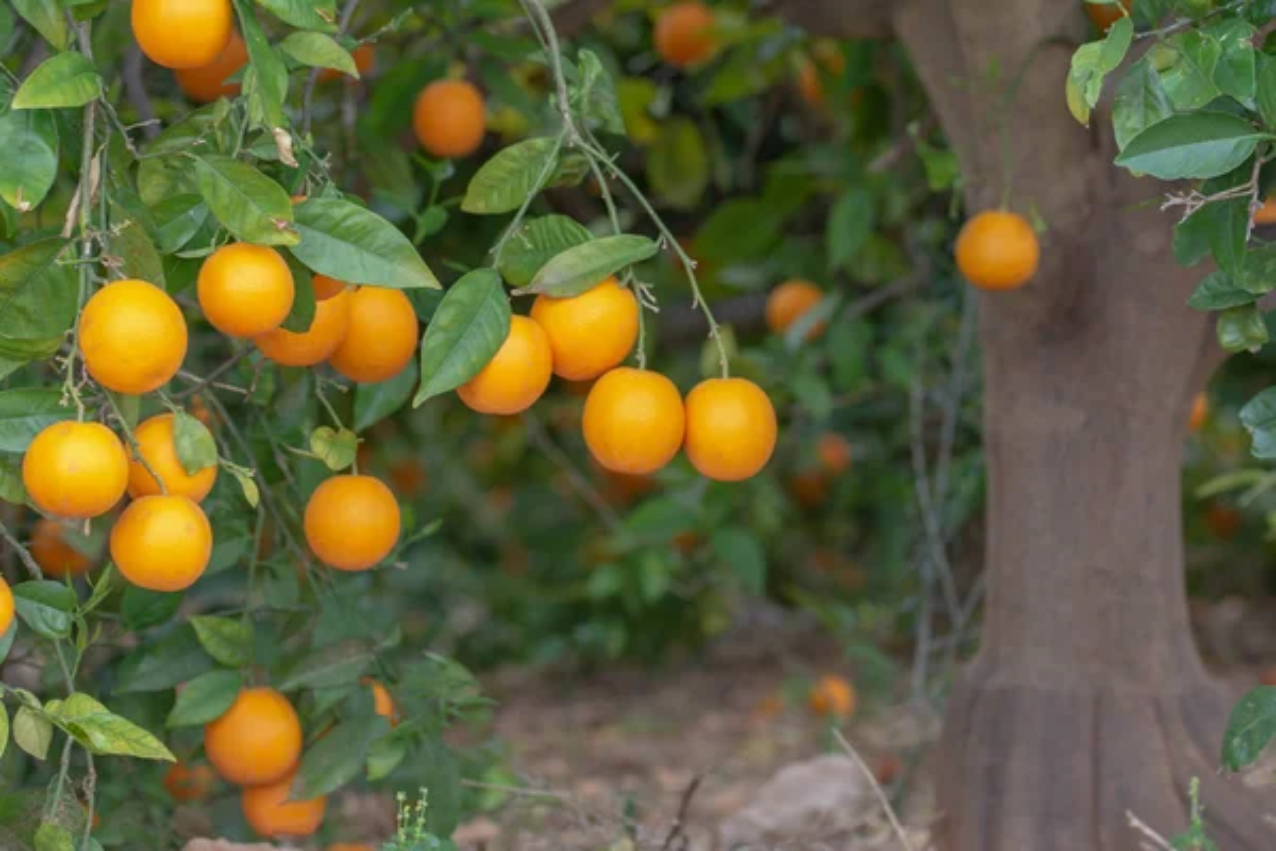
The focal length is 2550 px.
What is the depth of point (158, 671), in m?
1.973
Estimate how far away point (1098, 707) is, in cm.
213.0
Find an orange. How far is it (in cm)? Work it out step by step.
Position in the image: (132, 337)
Edges: (120, 281), (145, 392)
Size in pixels = √((145 - 120)² + (392 - 281)²) = 114 px
Physical size ≈ 7.0 cm
Distance from the camera = focal length · physical size / size in pixels = 2550 · 7.0 / 114 = 156.6 cm
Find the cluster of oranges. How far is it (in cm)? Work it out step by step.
Position in the image: (624, 392)
Edges: (505, 341), (768, 452)
Size in pixels = √((768 - 505)² + (452 - 341)²) = 285 px
Physical size ≈ 19.4 cm
Distance from the camera = focal length · physical size / size in pixels = 2550 · 19.4 / 285 = 173.6 cm
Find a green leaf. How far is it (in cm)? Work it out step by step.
Position in the image: (1191, 147)
Edges: (1117, 158), (1268, 137)
Size in pixels = √((1268 - 1117)² + (158 - 137)²) = 152 px
Physical size ≈ 9.9 cm
Distance from the camera = focal length · physical size / size in pixels = 2550 · 9.9 / 152 = 166.1 cm
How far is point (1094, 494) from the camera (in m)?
2.137
